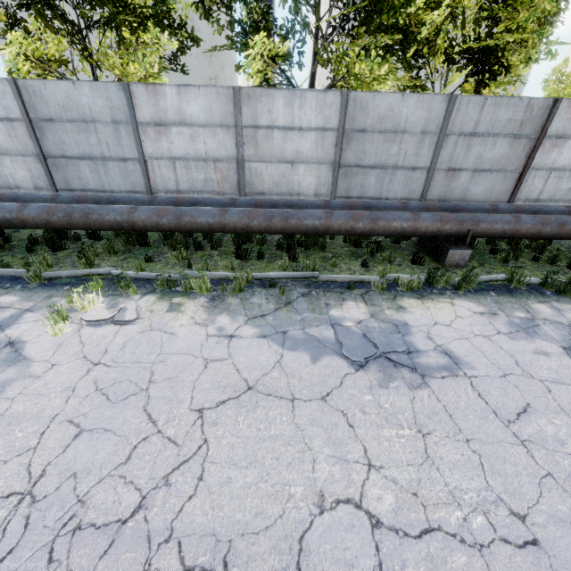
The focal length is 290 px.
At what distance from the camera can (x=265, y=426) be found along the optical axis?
3443 mm

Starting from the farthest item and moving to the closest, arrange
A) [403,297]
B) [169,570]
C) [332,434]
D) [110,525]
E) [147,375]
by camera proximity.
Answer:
[403,297]
[147,375]
[332,434]
[110,525]
[169,570]

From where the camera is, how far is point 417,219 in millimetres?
6543

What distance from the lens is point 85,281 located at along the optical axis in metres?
6.12

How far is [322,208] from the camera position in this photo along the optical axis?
7.27 metres

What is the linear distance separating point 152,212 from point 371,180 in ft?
21.0

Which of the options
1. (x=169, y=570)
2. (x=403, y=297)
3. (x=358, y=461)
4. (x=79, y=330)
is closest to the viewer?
(x=169, y=570)

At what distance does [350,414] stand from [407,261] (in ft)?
16.3

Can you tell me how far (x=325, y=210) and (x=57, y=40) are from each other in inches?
566

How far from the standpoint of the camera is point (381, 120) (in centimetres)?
796

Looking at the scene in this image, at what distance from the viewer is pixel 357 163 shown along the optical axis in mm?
8586

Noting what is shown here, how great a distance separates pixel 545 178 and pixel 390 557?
37.1 ft

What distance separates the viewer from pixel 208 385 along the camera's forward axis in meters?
3.93

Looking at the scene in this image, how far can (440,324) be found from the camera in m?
5.22

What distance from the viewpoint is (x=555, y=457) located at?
3234mm

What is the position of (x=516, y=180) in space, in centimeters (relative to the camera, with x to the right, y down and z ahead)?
(723, -328, 895)

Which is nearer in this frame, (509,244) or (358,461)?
(358,461)

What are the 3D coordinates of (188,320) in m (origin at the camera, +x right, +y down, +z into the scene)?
(-1.73, 0.63, 5.10)

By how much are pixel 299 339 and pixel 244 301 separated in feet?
4.91

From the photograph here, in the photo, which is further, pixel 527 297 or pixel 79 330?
pixel 527 297

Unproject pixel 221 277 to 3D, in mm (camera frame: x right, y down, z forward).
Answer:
(-1417, -168, 6340)

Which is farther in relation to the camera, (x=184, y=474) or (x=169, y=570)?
(x=184, y=474)

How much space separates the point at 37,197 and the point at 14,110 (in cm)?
294
